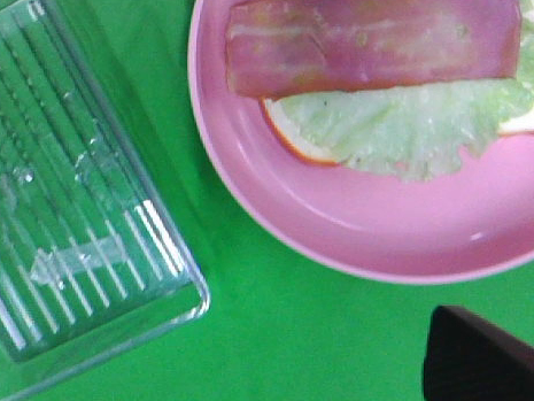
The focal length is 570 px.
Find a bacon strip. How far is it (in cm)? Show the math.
Position in the image: (370, 37)
Endpoints: (226, 50), (519, 25)
Span in pixels = sqrt((519 - 226)**2 + (50 - 25)**2) = 294 px
True span ~ 12.5 cm
Depth = focal length * true span / span in pixels = 570 * 12.5 / 294 = 24.2 cm
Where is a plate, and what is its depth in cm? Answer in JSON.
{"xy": [472, 223], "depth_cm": 28.0}
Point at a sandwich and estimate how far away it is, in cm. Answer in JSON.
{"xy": [388, 62], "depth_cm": 24.9}
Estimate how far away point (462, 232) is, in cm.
27.9
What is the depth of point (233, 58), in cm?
26.3
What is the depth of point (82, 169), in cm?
30.0
